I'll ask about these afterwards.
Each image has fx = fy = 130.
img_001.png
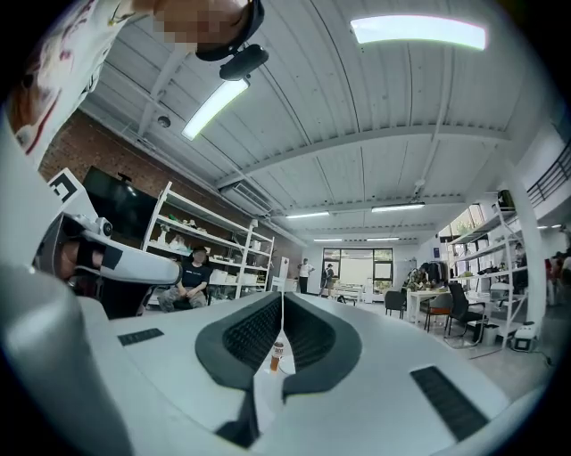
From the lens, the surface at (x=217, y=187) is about 3.09 m away.
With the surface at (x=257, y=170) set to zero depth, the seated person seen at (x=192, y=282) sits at -0.78 m.
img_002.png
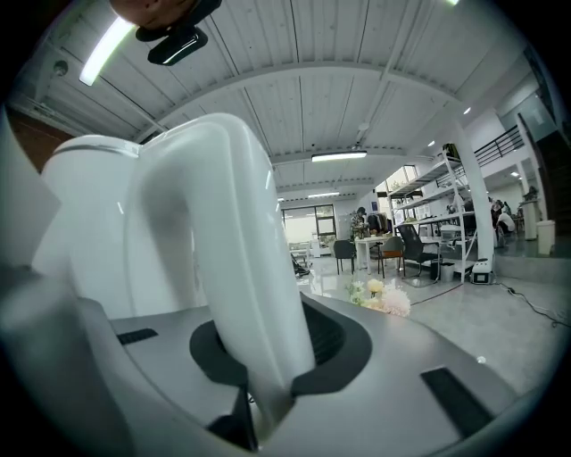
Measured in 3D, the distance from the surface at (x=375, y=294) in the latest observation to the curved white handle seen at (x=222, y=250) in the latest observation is 0.34 m.
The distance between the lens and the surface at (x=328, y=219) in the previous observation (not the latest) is 4.43 m.
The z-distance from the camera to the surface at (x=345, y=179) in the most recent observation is 4.44 m.
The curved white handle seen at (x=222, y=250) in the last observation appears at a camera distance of 0.08 m.
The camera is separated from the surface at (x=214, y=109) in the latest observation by 1.55 m.
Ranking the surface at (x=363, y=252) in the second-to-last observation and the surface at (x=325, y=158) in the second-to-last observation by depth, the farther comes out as the surface at (x=363, y=252) in the second-to-last observation.
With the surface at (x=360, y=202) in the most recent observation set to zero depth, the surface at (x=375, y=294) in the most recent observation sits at -4.59 m.
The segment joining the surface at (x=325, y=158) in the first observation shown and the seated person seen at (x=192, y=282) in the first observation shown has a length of 2.85 m.
